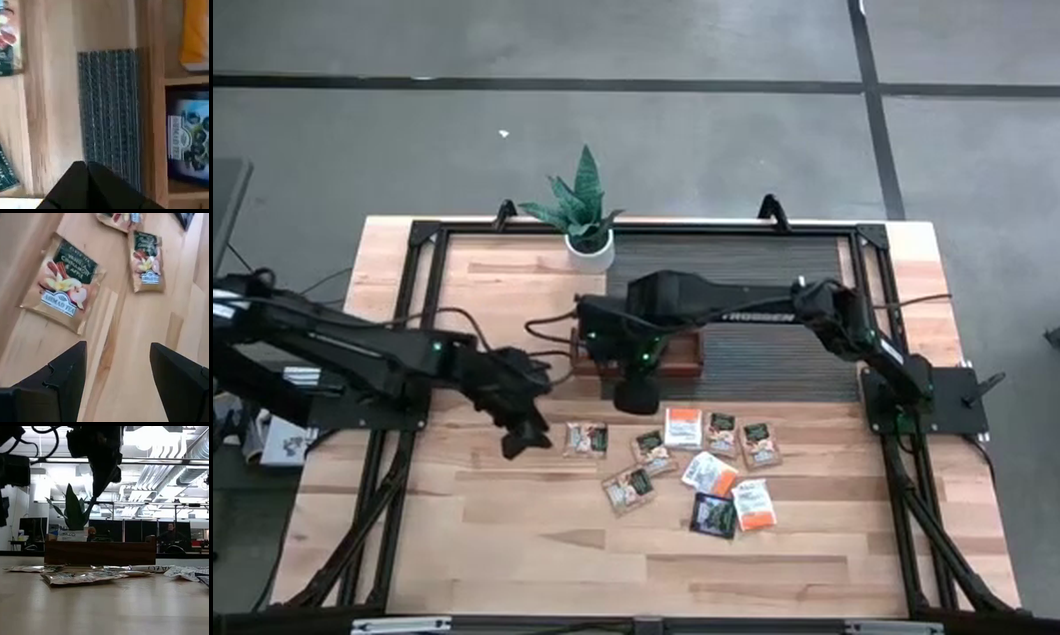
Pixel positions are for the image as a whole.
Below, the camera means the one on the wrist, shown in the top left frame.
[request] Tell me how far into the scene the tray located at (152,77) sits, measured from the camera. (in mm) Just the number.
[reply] 194
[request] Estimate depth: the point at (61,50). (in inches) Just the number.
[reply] 9
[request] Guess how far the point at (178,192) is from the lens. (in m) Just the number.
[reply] 0.20
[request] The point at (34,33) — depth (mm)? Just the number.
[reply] 234
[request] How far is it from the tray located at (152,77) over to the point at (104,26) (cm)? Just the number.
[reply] 7
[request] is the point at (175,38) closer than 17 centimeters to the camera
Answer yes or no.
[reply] No.
